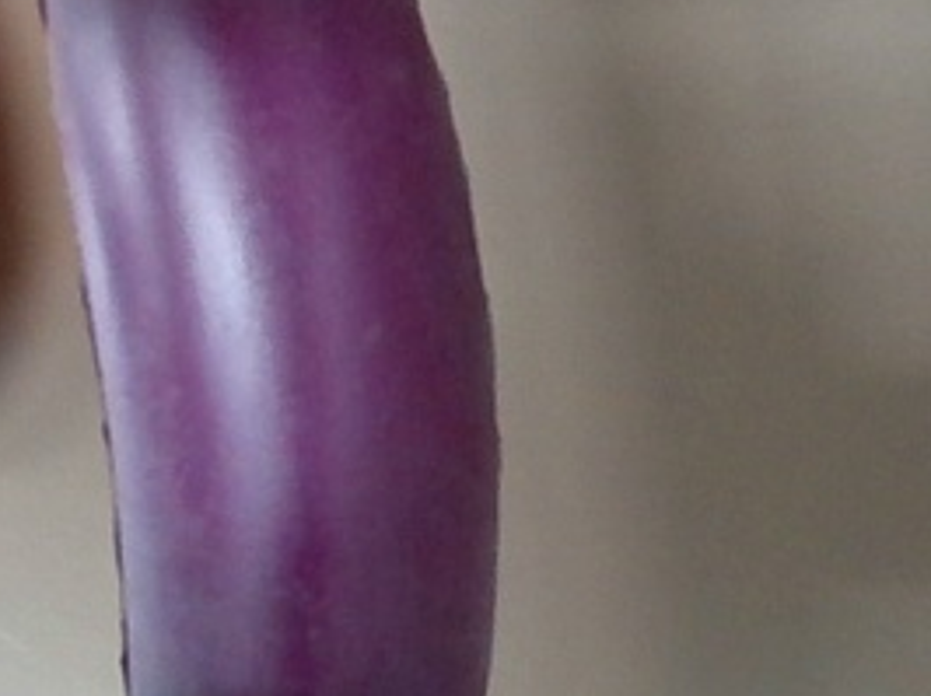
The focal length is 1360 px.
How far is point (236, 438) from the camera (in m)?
0.108
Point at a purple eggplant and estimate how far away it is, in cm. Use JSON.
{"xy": [257, 138], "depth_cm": 10.3}
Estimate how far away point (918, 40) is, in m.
0.193
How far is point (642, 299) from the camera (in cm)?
23.3
